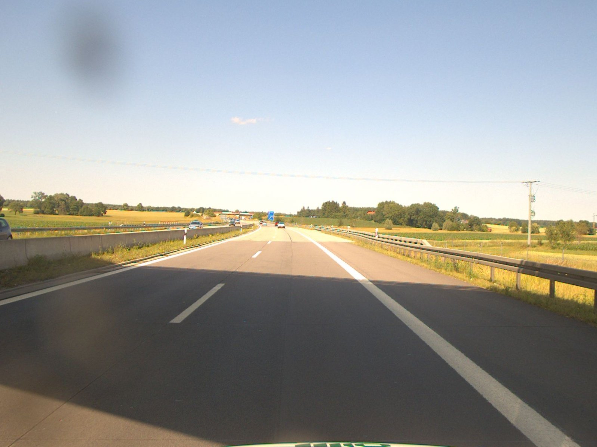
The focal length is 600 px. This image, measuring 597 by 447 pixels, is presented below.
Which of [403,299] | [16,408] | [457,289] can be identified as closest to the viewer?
[16,408]

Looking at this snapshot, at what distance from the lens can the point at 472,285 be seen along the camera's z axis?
596 inches

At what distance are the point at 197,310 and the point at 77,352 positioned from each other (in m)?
3.59

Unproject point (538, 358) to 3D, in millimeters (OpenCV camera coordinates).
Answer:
(2792, 1494, 6945)

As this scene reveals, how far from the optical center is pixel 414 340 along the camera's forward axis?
7.97 meters

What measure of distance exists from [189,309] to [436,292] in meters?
5.89

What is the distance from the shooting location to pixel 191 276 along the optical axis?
17578mm

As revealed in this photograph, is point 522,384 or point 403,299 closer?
point 522,384

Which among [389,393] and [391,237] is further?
[391,237]

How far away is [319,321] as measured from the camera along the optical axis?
9651 mm

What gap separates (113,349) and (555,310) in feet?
26.1

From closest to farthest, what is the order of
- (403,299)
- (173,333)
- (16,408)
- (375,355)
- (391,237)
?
1. (16,408)
2. (375,355)
3. (173,333)
4. (403,299)
5. (391,237)

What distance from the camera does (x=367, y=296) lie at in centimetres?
1288

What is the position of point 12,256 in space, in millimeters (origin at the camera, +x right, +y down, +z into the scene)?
(-7901, 869, 16825)

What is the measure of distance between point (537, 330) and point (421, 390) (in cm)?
392

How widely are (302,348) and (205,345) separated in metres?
1.21

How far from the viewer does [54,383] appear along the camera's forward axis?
5.83m

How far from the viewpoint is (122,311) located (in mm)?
10467

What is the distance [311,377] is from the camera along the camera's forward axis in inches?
238

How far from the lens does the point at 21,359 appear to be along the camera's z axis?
6.79 meters

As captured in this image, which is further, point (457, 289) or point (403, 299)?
point (457, 289)

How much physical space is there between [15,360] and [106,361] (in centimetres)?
102

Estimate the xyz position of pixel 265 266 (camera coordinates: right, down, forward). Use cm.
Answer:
(-118, 147, 2148)
